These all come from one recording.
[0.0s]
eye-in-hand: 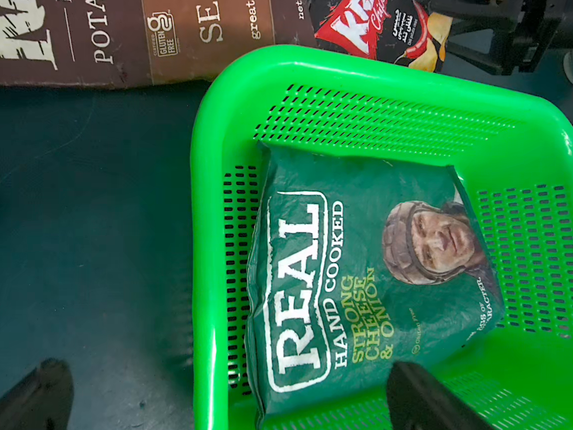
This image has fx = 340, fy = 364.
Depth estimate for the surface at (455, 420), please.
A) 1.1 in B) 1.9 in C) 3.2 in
C)
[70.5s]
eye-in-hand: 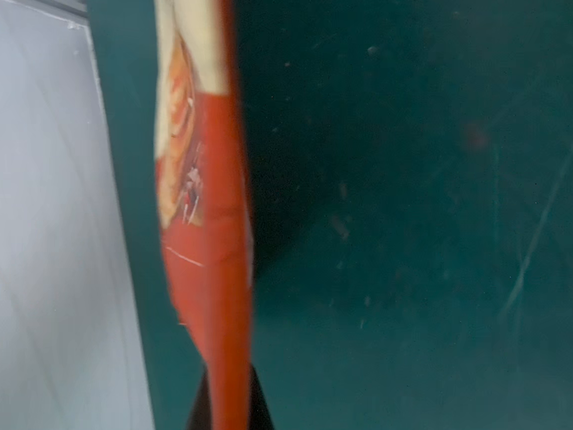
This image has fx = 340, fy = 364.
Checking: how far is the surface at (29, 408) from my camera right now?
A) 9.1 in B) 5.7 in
A)
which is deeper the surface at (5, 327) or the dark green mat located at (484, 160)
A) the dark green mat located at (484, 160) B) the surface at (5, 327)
B)
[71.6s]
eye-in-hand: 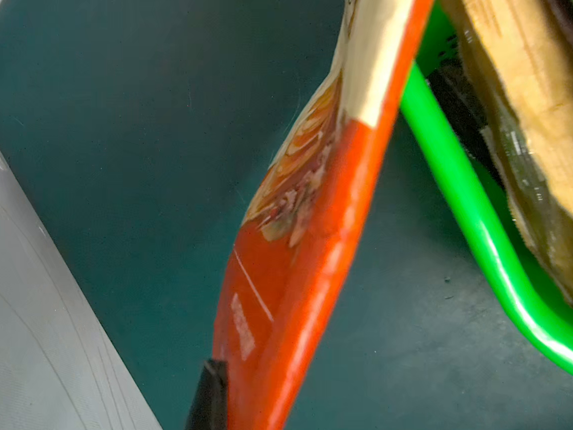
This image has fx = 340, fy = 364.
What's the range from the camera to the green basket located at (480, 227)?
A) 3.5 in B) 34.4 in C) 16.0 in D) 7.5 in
D)
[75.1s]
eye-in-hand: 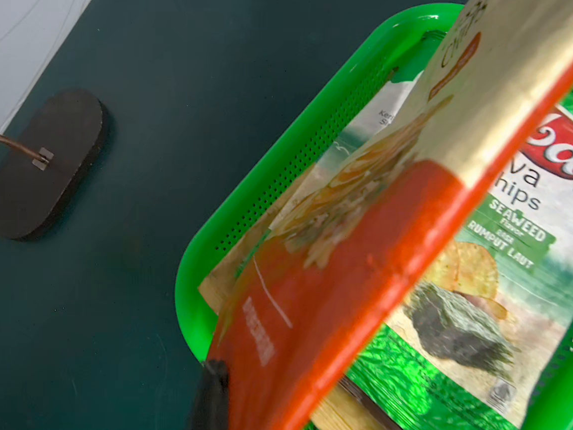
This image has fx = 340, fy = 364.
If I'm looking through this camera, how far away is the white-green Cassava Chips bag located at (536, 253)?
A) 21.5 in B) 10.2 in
B)
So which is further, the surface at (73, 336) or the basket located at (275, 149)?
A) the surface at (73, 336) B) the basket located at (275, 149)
A)
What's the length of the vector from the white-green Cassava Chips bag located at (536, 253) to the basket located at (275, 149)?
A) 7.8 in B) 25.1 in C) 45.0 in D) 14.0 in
A)
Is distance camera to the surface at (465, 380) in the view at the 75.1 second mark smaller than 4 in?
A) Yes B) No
B)
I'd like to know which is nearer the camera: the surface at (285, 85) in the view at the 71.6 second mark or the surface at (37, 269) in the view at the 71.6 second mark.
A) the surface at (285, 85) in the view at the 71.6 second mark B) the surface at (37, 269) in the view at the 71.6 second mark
A)
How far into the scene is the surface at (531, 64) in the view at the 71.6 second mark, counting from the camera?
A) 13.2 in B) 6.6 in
B)
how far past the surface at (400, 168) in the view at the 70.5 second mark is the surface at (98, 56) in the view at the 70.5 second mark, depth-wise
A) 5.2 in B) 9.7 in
A)
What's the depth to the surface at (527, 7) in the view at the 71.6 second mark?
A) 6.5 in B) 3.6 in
A)
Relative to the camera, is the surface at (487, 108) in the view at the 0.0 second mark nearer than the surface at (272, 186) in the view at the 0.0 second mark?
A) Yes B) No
B)
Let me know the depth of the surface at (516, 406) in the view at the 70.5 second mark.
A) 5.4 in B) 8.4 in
A)
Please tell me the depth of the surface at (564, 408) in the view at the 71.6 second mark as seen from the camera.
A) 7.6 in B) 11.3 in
B)
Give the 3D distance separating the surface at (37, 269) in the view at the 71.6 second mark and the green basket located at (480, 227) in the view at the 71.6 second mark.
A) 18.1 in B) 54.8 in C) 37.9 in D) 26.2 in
A)
